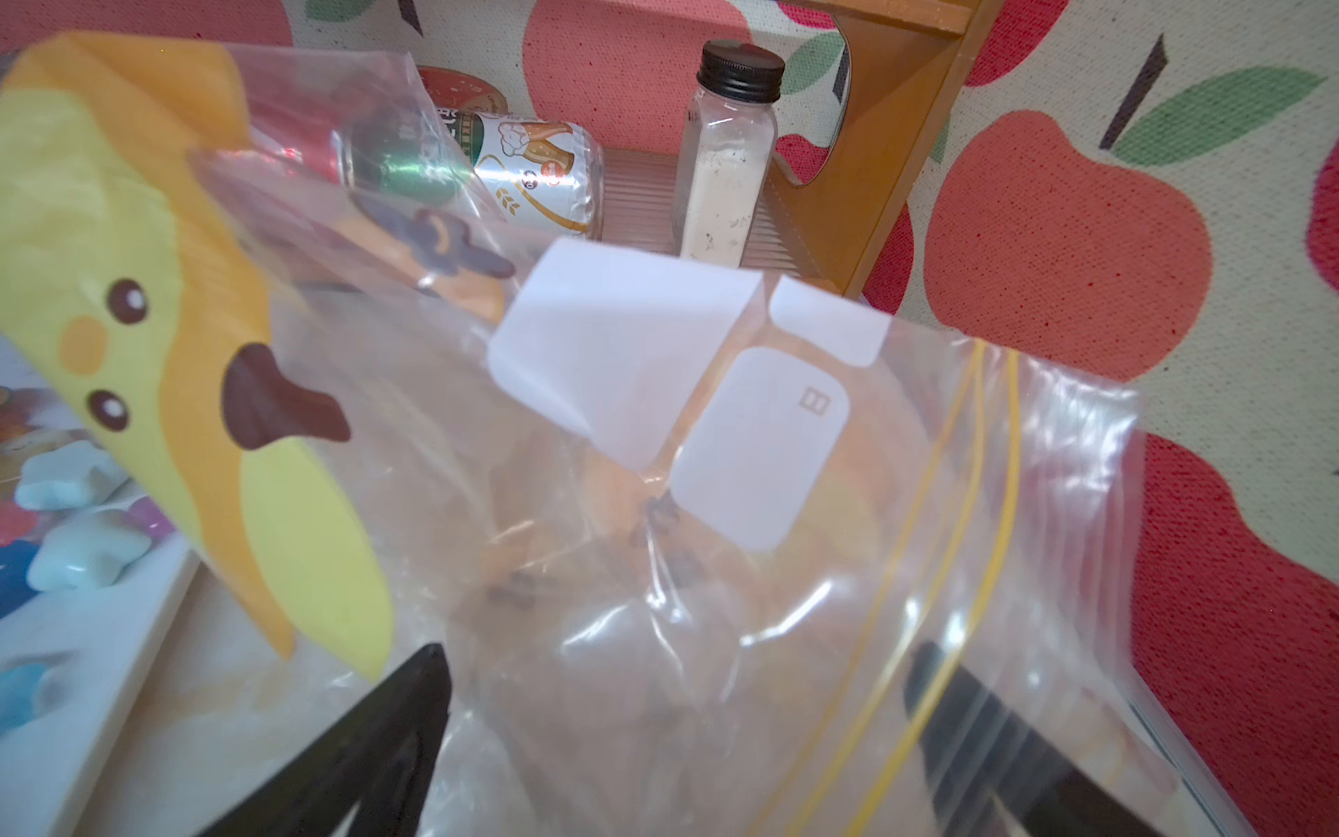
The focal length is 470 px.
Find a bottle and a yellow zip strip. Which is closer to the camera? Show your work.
Bottle: at (732, 120), depth ~ 23.6 cm
Yellow zip strip: at (927, 704), depth ~ 9.2 cm
Compare the depths: 9.2 < 23.6
Closer to the camera: yellow zip strip
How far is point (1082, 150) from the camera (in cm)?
27.0
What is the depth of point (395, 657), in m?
0.124
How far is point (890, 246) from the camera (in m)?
0.419
